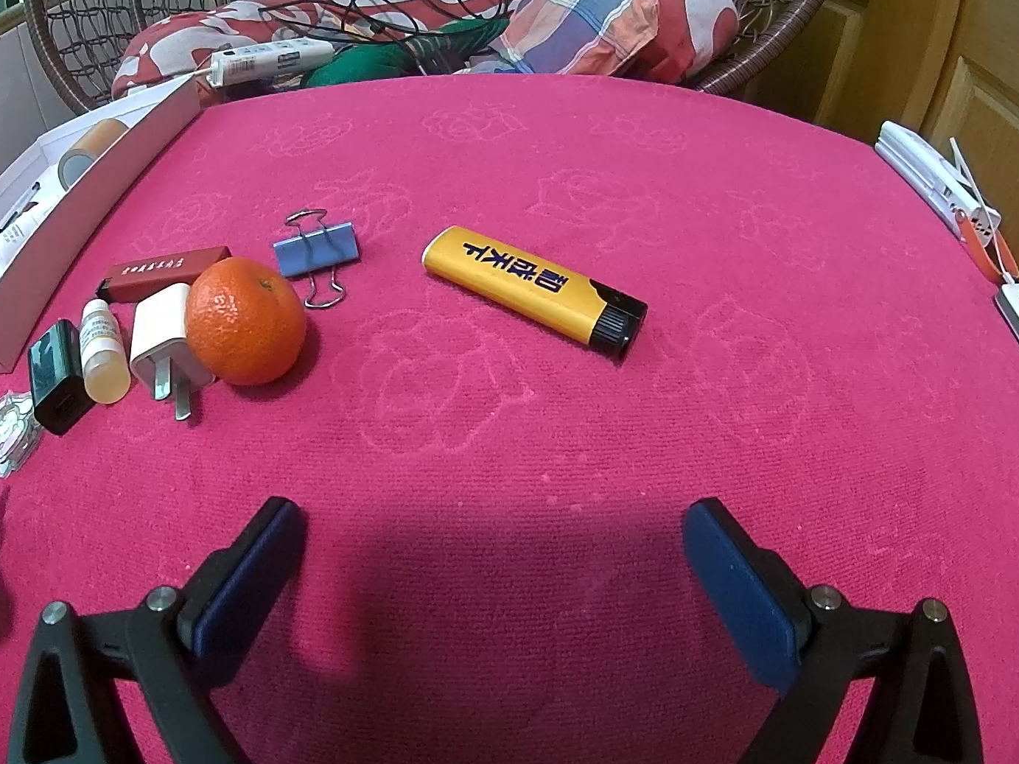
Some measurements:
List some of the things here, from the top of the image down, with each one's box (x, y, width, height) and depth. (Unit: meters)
- white power strip: [198, 38, 137, 50], 0.303 m
- blue binder clip: [273, 208, 86, 101], 0.162 m
- yellow lighter: [422, 226, 226, 134], 0.137 m
- dark red box: [97, 246, 134, 57], 0.153 m
- white power adapter: [130, 283, 84, 138], 0.117 m

